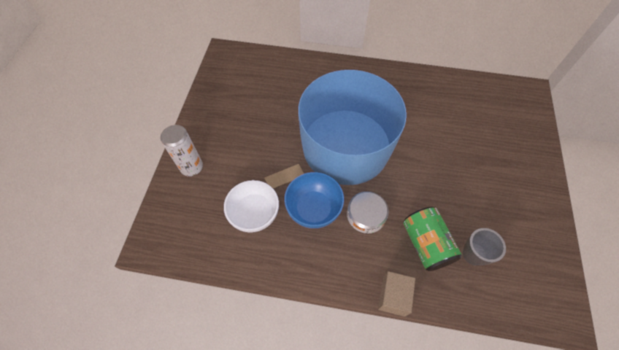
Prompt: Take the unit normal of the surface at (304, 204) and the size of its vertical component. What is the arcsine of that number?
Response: roughly 90 degrees

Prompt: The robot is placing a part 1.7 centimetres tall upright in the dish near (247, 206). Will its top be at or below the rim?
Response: yes

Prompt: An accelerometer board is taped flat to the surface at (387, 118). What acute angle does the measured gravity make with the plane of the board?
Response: roughly 4 degrees

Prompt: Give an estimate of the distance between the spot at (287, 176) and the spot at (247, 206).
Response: roughly 11.5 centimetres

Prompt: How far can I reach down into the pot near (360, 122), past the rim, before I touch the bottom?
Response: roughly 13.3 centimetres

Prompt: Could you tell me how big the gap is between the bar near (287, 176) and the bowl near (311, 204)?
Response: roughly 3.2 centimetres

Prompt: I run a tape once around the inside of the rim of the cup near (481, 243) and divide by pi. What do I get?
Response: roughly 5.8 centimetres

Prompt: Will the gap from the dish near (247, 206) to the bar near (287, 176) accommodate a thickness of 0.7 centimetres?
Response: yes

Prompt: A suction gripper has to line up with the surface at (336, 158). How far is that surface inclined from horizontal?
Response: roughly 89 degrees

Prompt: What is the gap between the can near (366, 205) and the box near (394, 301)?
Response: roughly 9.4 centimetres

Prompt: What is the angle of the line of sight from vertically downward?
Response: roughly 28 degrees

